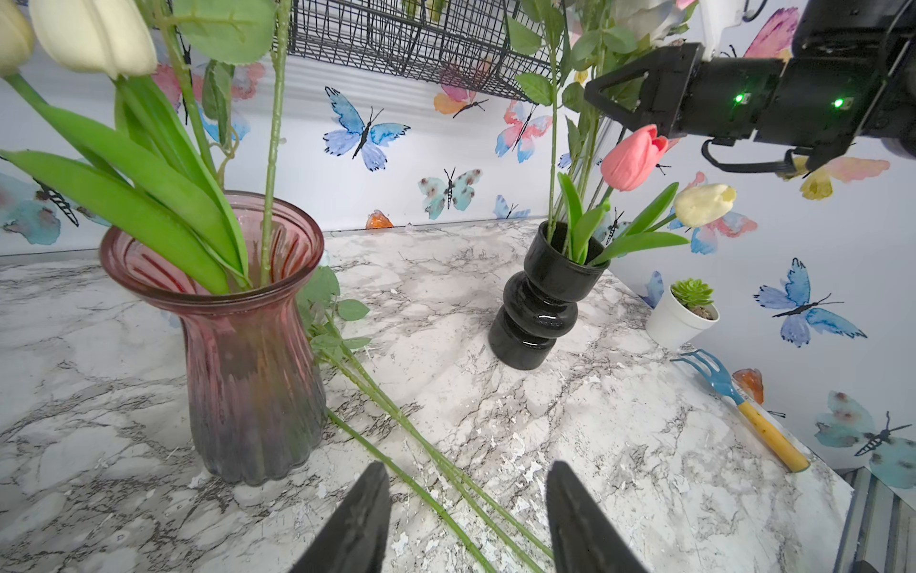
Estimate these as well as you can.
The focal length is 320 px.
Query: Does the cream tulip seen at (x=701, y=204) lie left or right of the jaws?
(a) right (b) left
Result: (a)
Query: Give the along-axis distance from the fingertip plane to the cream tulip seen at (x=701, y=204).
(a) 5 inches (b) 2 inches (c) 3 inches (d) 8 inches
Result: (d)
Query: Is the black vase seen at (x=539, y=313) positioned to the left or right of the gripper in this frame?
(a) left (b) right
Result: (b)
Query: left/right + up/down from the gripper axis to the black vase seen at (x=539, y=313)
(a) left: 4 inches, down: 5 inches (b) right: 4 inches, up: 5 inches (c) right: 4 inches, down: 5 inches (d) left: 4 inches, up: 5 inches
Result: (c)
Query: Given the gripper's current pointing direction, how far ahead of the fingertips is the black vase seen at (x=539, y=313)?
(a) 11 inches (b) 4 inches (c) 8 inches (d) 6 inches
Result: (a)
